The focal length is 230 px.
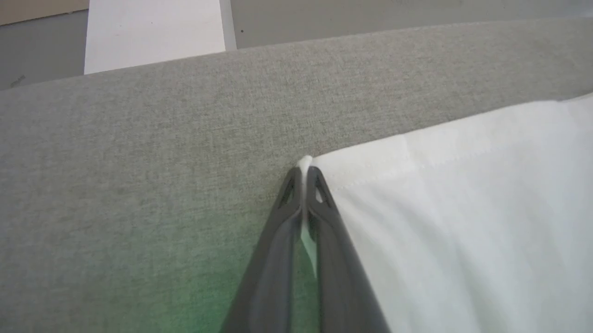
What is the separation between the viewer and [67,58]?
48.7cm

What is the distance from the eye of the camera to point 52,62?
484 mm

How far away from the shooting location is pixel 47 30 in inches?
19.52

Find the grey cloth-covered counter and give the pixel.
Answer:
[139,162]
